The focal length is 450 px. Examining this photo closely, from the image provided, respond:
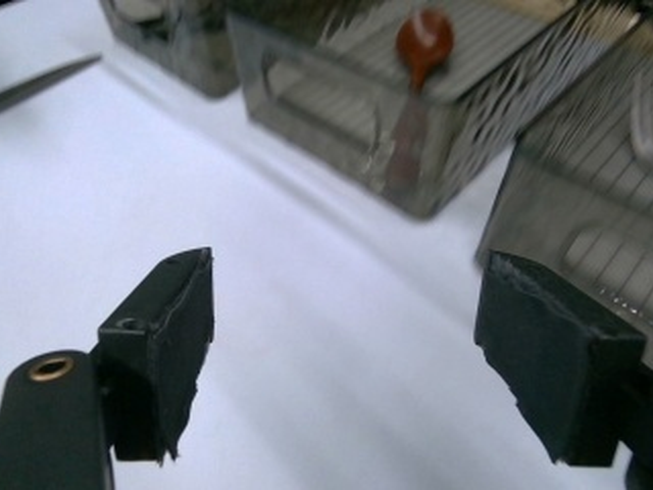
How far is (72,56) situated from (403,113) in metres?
0.326

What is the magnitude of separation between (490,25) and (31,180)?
0.359 m

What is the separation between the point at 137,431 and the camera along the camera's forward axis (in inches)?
2.64

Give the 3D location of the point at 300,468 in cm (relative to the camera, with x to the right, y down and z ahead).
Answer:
(-1.0, 8.7, 17.2)

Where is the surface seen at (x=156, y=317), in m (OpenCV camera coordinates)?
(-0.027, 0.011, 0.069)

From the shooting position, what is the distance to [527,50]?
0.205 m

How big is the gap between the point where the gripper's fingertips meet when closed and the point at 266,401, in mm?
100

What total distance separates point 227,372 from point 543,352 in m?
0.148

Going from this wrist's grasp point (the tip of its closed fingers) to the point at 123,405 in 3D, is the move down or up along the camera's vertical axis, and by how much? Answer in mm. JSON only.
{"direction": "down", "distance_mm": 18}

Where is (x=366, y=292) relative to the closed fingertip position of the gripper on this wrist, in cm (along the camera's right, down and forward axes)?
(1.7, 1.7, 10.5)

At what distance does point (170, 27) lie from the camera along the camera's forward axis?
29.3cm

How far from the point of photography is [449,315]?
208 mm

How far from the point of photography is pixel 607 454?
7.3 cm

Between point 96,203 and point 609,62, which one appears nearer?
point 609,62

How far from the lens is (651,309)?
169 millimetres

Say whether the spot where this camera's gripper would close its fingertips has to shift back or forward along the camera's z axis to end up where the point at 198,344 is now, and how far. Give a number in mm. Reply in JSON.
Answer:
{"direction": "back", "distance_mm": 26}

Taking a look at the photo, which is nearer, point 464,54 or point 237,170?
point 237,170

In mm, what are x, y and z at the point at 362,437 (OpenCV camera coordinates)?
(14, 77, 178)

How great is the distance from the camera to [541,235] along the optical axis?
184 millimetres

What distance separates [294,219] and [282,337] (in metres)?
0.071

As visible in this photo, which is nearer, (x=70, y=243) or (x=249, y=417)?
(x=249, y=417)

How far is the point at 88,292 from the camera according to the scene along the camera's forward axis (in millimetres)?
224

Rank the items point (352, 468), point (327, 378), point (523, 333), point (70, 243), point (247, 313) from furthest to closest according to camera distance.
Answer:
point (70, 243) > point (247, 313) > point (327, 378) > point (352, 468) > point (523, 333)

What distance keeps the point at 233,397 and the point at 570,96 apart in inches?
7.44

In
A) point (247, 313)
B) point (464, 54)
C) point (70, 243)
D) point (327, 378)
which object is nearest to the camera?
point (327, 378)

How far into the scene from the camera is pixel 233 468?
0.172 m

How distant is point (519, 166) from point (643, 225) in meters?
0.044
